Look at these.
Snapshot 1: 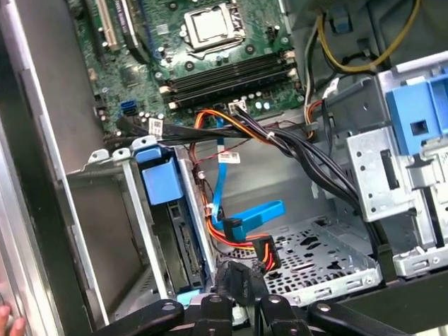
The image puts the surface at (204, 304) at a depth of 11 cm.
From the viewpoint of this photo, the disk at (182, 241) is 20 cm away.
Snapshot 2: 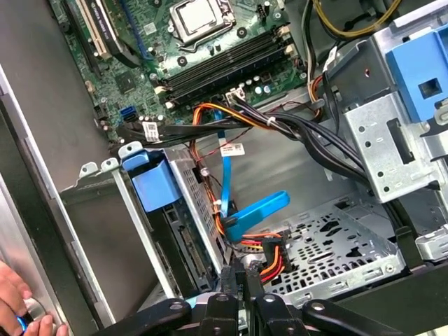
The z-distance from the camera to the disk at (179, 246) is 20 cm.
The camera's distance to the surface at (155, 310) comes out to 10 cm.
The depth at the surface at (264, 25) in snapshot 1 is 34 cm.
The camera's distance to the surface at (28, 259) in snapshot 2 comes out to 38 cm.
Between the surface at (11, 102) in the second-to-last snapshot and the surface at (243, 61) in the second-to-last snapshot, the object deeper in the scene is the surface at (243, 61) in the second-to-last snapshot.
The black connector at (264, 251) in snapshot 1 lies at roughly 20 cm from the camera.
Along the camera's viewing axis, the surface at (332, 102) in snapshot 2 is 24 cm out.
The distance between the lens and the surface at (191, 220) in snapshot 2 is 20 cm.
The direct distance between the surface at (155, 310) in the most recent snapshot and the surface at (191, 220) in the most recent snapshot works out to 10 cm.
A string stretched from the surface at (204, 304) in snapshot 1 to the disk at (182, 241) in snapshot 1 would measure 10 cm.
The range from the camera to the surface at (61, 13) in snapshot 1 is 31 cm.
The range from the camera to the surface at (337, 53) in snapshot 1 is 35 cm.
